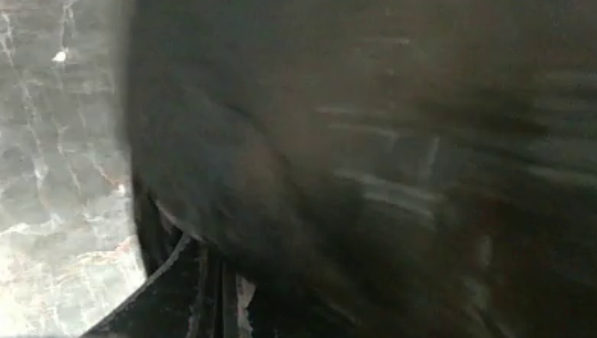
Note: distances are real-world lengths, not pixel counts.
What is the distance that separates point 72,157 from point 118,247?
4.4 centimetres

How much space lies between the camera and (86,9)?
0.237m

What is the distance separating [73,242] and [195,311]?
0.177 metres

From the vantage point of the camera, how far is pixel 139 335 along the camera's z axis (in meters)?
0.078

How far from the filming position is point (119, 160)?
0.258 metres

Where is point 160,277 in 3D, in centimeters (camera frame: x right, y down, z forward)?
(-2.1, 1.7, 10.0)

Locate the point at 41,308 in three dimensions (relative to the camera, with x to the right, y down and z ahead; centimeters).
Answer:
(-9.8, 5.3, 24.4)

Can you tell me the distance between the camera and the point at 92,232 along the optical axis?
0.835 feet

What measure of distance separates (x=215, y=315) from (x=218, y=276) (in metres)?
0.012

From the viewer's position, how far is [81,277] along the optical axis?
0.254m

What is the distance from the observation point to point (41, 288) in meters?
0.243

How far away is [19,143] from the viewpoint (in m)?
0.228

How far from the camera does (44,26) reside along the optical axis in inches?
8.95

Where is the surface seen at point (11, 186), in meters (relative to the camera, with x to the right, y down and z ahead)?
(-0.104, 0.006, 0.228)

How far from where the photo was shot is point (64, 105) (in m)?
0.238
